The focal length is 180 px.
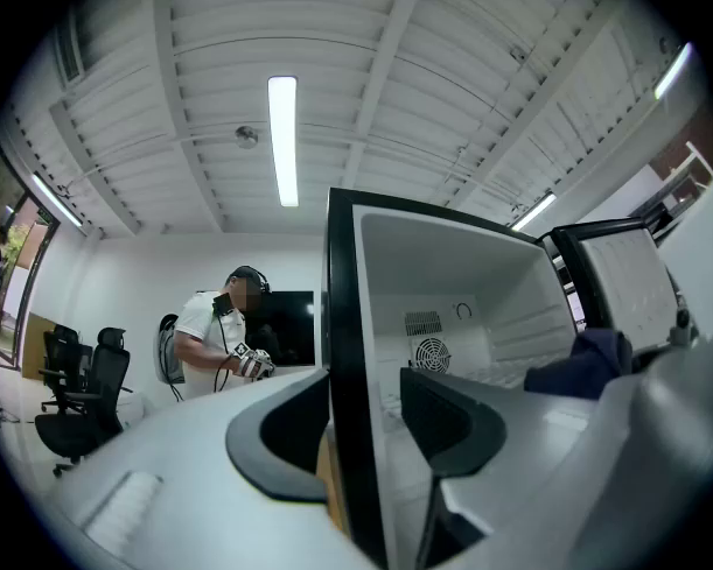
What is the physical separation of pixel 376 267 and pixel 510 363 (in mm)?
364

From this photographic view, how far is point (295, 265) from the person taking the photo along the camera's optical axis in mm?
2284

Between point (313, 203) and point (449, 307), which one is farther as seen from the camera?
point (313, 203)

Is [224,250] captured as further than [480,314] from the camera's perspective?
Yes

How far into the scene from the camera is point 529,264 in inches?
10.29

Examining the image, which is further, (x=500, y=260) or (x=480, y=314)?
(x=480, y=314)

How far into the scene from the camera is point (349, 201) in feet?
0.51

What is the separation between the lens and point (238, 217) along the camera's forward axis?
222.0cm

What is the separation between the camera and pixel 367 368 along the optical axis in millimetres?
102

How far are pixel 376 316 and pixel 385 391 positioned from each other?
13.9 centimetres

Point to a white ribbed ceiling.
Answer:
(455, 93)

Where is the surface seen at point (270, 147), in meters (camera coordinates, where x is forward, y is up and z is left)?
(1.408, 1.371, 0.874)

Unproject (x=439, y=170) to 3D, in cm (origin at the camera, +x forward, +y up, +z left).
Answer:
(172.5, 134.0, -95.4)

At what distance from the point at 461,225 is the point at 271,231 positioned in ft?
9.38

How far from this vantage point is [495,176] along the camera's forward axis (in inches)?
66.28

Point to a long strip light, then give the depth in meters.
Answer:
(284,141), 1.071 meters

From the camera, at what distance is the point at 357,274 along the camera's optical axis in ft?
0.42

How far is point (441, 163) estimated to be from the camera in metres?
1.62

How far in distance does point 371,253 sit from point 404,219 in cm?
6.1
